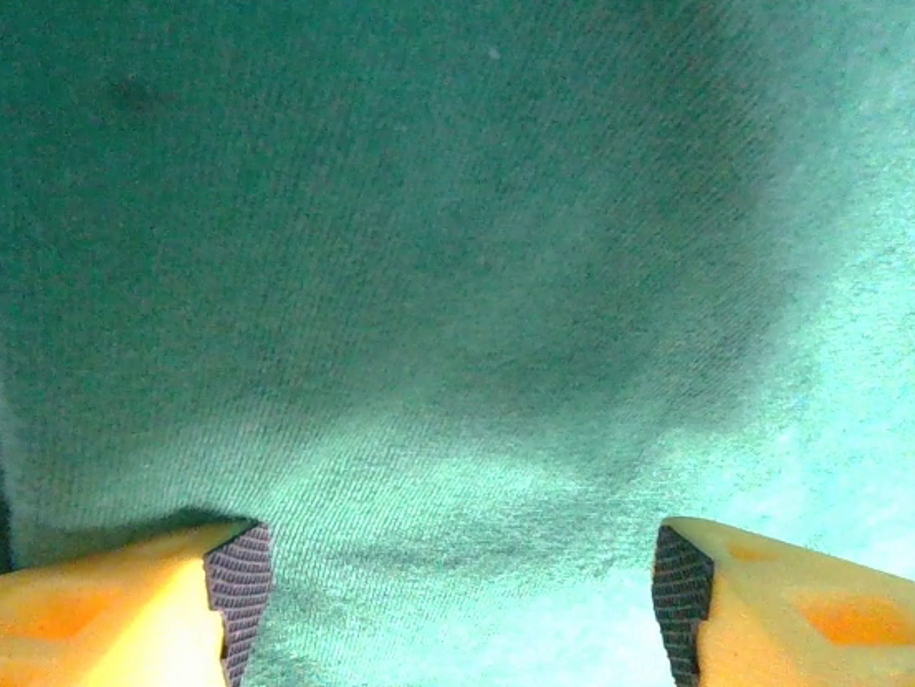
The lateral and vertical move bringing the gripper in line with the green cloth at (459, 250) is 0 cm to the right and 4 cm up.
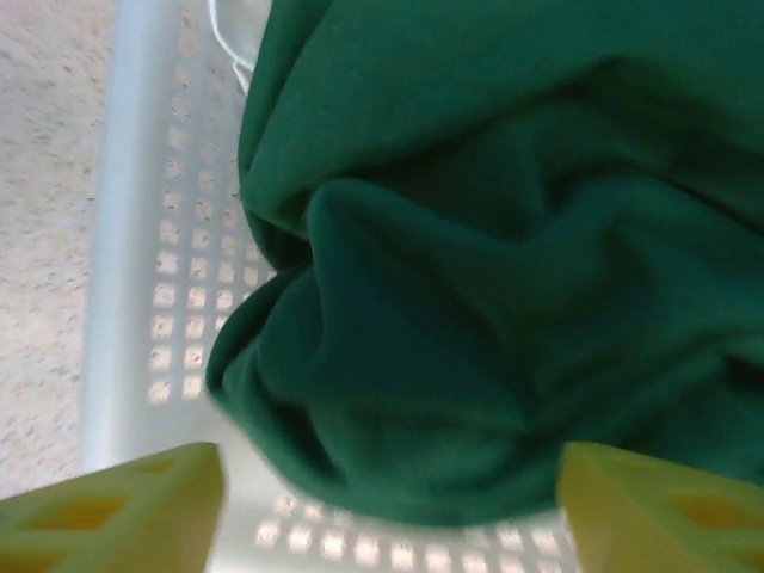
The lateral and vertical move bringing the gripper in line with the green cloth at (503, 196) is 2 cm to the right and 5 cm up.
